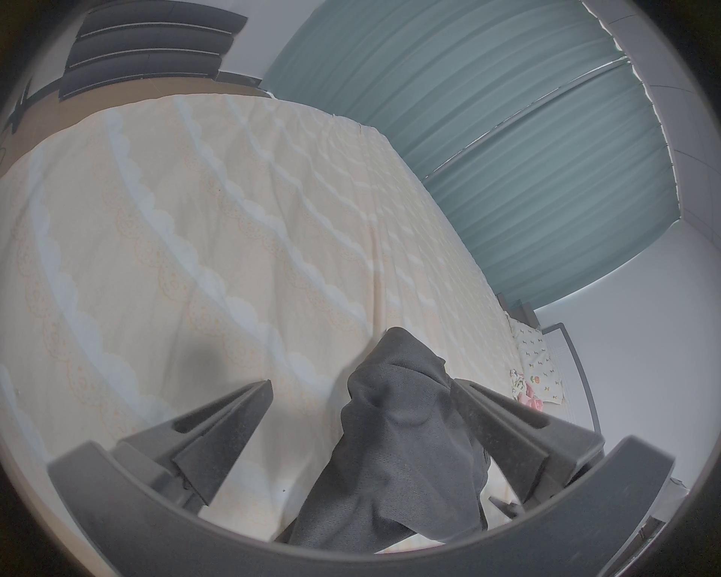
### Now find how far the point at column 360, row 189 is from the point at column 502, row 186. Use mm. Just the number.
1416

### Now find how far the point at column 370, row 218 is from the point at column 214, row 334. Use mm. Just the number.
260

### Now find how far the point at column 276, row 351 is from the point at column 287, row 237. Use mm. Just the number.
98

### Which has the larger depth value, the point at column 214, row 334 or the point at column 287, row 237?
point at column 287, row 237

